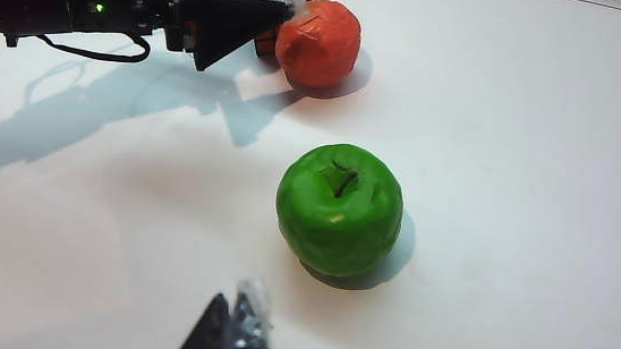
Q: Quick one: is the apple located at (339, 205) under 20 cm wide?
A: yep
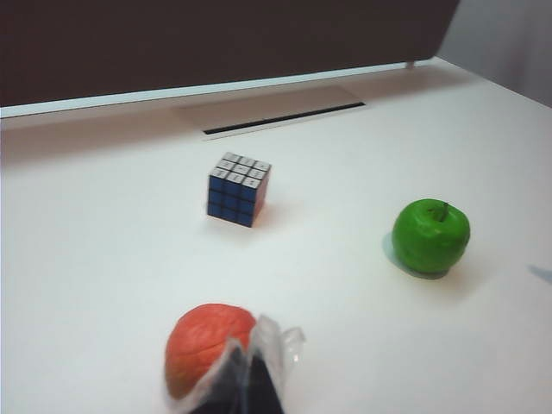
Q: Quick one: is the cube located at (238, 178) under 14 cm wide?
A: yep
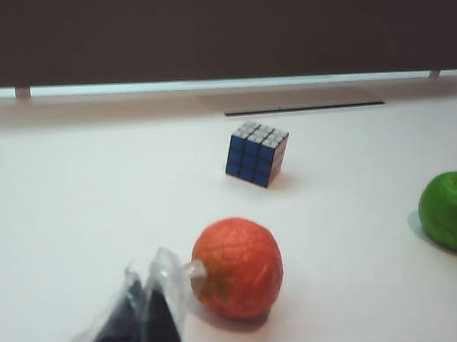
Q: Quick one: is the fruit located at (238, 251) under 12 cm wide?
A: yep
